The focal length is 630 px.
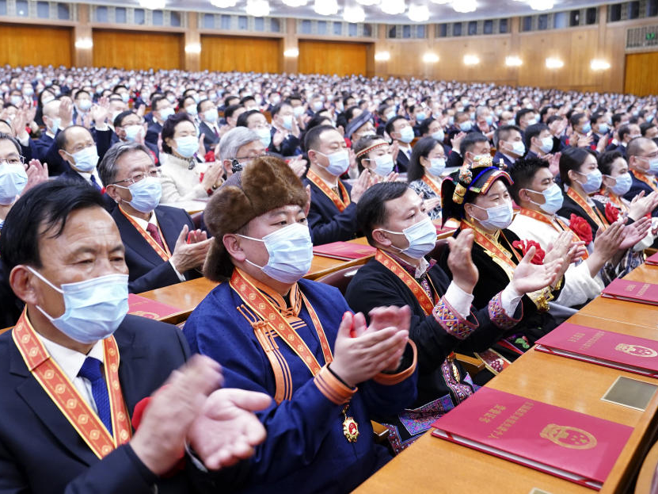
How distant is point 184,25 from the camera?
28919mm

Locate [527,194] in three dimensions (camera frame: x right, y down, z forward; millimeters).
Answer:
(1233, -324, 3928)

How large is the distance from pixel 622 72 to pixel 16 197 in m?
26.2

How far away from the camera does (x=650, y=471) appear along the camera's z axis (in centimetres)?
124

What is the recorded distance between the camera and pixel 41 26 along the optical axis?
1076 inches

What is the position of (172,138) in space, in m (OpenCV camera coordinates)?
(-1.37, -0.95, 5.57)

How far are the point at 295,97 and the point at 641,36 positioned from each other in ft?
56.5

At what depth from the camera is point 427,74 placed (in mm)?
32384

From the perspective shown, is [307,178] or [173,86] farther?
[173,86]

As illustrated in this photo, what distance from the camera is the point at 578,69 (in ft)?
86.3

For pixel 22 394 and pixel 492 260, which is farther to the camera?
pixel 492 260

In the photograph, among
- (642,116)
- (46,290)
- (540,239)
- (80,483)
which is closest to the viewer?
(80,483)

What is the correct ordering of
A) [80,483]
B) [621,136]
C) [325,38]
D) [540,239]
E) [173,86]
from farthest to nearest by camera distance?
[325,38] → [173,86] → [621,136] → [540,239] → [80,483]

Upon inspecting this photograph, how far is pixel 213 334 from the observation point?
1.77 m

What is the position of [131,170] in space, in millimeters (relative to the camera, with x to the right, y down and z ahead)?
(-1047, -408, 3372)

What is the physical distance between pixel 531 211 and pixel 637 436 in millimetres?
2480

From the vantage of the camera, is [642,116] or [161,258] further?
[642,116]

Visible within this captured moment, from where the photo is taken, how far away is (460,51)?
30.8 meters

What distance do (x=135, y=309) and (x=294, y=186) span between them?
0.96 meters

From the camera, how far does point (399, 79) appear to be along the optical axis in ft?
98.9

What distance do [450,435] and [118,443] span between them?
2.69 feet

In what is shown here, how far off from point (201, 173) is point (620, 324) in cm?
408

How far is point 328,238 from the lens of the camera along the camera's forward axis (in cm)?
441
